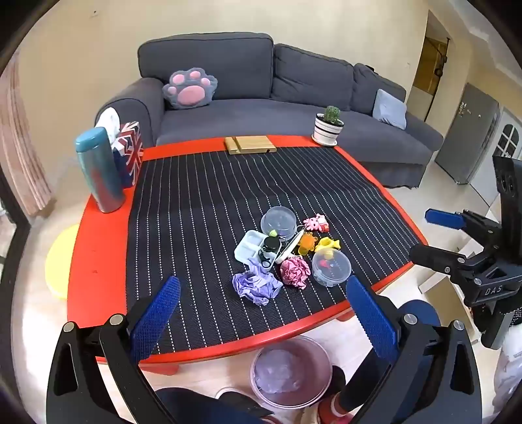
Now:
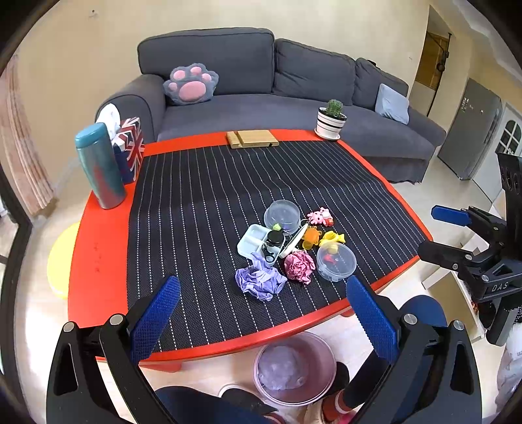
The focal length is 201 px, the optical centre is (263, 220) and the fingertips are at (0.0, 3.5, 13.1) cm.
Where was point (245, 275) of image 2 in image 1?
[242, 280]
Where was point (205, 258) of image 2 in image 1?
[203, 263]
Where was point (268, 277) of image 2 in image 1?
[264, 282]
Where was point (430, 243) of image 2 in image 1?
[423, 247]
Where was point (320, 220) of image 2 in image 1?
[316, 227]
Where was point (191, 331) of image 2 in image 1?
[189, 334]
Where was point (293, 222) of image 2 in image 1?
[289, 228]
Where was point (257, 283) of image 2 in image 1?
[254, 288]
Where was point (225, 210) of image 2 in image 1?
[223, 215]
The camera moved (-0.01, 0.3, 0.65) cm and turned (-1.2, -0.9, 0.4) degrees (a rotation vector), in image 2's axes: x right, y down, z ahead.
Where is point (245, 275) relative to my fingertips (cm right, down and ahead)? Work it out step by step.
Same point in image 1: (242, 280)
Lens distortion: small
With the camera's turn undone = (242, 280) rotated by (1.2, 0.9, -0.4) degrees = (246, 275)
Disparity in x = 246 - 245 = 1 px, too small to triangulate
Depth: about 22.3 cm
Right of the camera = (x - centre x) * depth / focal length = (245 - 263) * 22.3 / 201 = -2.0 cm
Down from the camera = (y - centre y) * depth / focal length = (275 - 220) * 22.3 / 201 = 6.1 cm
From the fingertips = (right, down, depth) - fingertips = (-2.0, 6.1, 22.3) - (0.0, 3.5, 13.1) = (-2.0, 2.6, 9.2) cm
Would the fingertips close on that exact spot? no
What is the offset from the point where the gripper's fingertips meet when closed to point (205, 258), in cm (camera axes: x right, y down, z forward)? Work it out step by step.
Same point in image 1: (203, 263)
Lens distortion: small
With the camera's turn undone = (203, 263) rotated by (1.2, 0.9, -0.4) degrees = (207, 259)
Disparity in x = 207 - 205 = 2 px, too small to triangulate
Depth: about 27.1 cm
Right of the camera: about -8.1 cm
Down from the camera: about 5.2 cm
From the fingertips = (right, down, depth) - fingertips = (-8.1, 5.2, 27.1) - (0.0, 3.5, 13.1) = (-8.1, 1.7, 14.0) cm
Would the fingertips close on that exact spot? no
